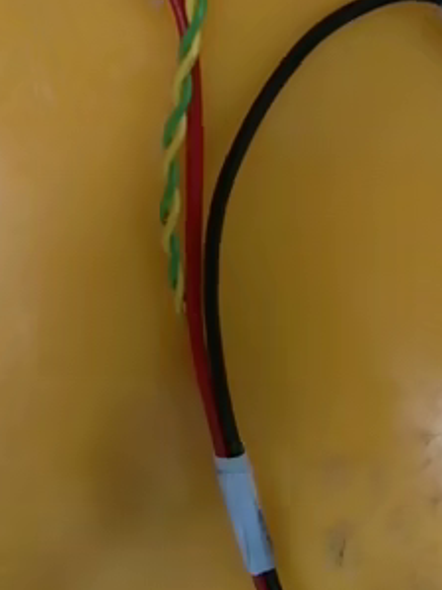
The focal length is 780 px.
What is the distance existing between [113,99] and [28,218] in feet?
0.062

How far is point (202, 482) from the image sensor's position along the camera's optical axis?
0.117 metres

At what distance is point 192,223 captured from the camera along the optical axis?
96 mm

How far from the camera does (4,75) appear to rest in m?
0.089

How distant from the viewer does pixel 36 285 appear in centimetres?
10.2

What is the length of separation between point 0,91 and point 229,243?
0.108ft

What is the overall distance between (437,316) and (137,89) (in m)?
0.049

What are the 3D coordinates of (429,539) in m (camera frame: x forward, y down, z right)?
(0.123, 0.038, 0.033)

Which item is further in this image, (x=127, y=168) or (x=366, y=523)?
(x=366, y=523)

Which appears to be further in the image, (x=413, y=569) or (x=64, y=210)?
(x=413, y=569)

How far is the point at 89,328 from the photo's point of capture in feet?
0.344

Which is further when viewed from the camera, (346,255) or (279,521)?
(279,521)

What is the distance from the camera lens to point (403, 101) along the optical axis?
9.1 centimetres

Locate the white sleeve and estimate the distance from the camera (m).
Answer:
(241,514), 0.114 m

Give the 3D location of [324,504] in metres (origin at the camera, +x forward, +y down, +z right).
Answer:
(0.119, 0.032, 0.016)

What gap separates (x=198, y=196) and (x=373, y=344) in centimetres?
3.2

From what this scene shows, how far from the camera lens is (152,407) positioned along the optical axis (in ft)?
0.364

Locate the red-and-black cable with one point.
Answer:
(223, 411)

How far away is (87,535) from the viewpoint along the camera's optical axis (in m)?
0.122
